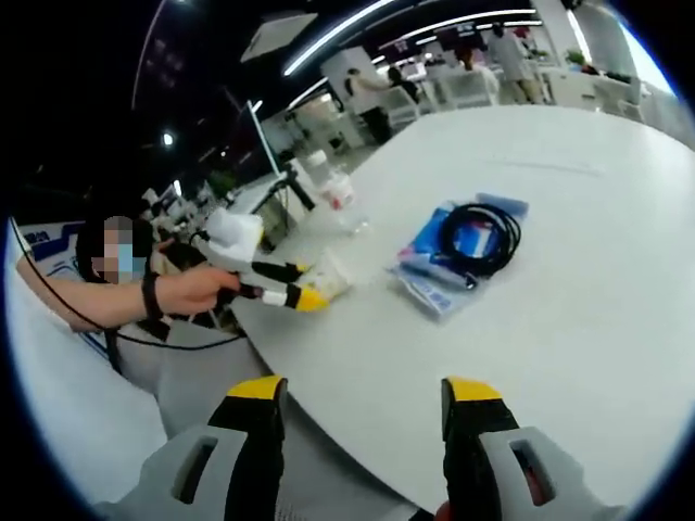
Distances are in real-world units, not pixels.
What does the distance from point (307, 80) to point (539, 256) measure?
5.069 meters

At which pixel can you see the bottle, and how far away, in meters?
(339, 197), 0.401 meters

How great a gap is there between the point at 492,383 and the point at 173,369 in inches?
15.85

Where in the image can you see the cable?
(478, 233)

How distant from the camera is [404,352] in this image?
9.67 inches

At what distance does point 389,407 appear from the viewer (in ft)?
0.683

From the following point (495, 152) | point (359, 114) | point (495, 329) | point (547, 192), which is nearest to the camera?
point (495, 329)

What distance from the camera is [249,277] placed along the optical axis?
0.905 ft

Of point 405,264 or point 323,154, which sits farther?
point 323,154

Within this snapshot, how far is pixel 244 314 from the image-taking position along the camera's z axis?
1.559 ft

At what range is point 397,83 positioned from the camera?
2155 mm

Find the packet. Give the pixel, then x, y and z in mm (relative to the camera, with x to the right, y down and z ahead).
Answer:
[445,276], at (103, 7, 258)

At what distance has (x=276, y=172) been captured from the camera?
0.542 m

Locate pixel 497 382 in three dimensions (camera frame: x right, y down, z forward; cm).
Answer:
(13.3, 10.7, 17.0)

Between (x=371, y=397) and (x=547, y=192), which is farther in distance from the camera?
(x=547, y=192)

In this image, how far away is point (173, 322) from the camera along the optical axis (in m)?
0.301

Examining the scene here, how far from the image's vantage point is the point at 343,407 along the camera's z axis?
0.230 m

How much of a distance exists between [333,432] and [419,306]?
184 mm

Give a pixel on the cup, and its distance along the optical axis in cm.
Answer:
(329,276), 32.7 cm

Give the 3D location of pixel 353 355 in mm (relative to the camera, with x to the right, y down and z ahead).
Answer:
(-6, 107, 275)

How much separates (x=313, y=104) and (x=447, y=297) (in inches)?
194.75
